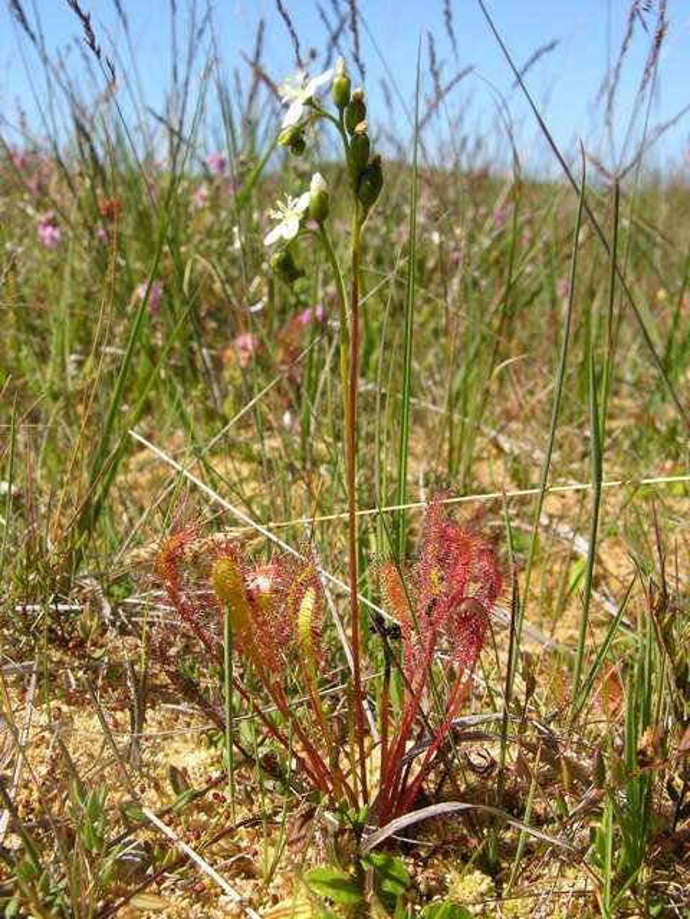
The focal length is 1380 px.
[INFO] the green flower bud near (370, 184) depth from viewpoint: 20.9 centimetres.
[INFO] the drosera rosette near (430, 639) to the red stem near (354, 493) straight line: 3.1 centimetres.
[INFO] estimated width of the green leaf near (334, 885): 0.5 centimetres.
